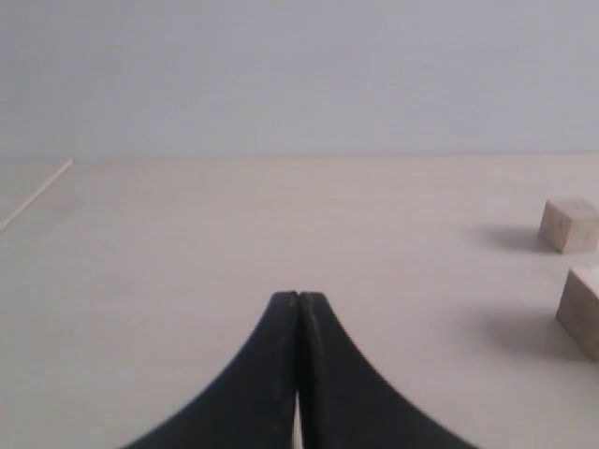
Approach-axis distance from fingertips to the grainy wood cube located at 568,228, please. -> Around 12.6 inches
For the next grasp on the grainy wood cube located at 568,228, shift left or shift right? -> Right
